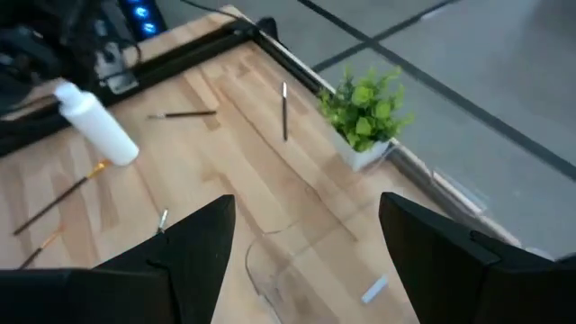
Question: The bottle at 83,109 less wide than 2.2 centimeters? Answer yes or no.
Answer: no

Question: I need the length of the bottle at 83,109. Round it.
Answer: about 16 centimeters

Question: What's the depth of the bottle at 83,109 in this frame? Round it.
Answer: about 42 centimeters

